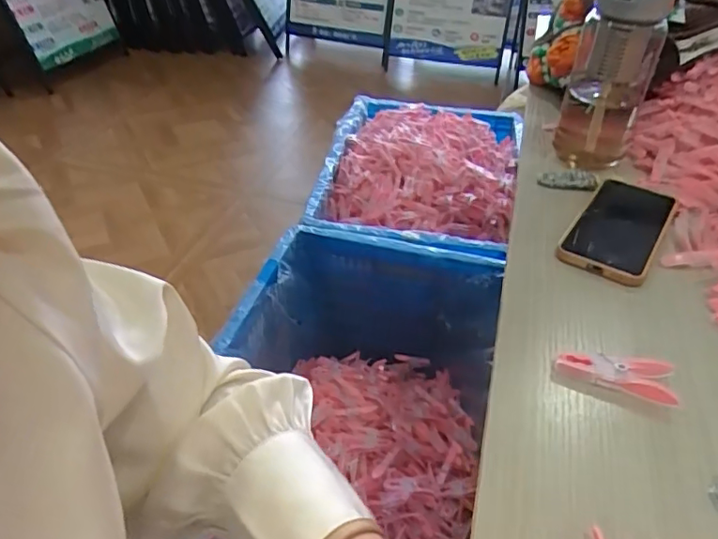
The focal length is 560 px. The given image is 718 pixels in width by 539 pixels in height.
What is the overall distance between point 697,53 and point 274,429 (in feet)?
2.286

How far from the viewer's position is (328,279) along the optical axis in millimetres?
1112

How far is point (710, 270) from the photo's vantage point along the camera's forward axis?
487mm

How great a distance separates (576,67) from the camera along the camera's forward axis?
25.70 inches

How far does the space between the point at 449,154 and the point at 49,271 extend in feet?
3.614

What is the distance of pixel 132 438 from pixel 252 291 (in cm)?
61.8

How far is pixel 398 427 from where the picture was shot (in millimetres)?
926

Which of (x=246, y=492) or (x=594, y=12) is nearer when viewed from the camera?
(x=246, y=492)

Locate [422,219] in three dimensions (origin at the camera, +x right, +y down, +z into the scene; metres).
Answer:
(0.132, -0.104, 1.161)

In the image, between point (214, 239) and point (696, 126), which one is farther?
point (214, 239)

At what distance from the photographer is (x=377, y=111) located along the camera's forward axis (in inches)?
57.55

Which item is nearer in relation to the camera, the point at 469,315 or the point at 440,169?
the point at 469,315

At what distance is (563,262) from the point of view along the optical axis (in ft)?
1.612

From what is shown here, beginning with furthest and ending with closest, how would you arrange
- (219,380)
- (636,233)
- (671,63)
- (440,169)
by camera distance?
(440,169), (671,63), (636,233), (219,380)

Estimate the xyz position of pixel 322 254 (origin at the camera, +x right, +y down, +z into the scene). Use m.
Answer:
(-0.071, -0.030, 1.093)

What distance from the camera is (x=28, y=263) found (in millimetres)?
236

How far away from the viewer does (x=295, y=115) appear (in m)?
2.534

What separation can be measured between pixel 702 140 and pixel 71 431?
662mm

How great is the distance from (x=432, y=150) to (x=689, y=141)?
2.160ft

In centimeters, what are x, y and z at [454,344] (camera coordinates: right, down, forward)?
(18.2, 14.1, 106.2)

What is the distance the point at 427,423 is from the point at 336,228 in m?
0.398

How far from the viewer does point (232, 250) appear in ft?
5.447

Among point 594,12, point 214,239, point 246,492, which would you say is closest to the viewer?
point 246,492
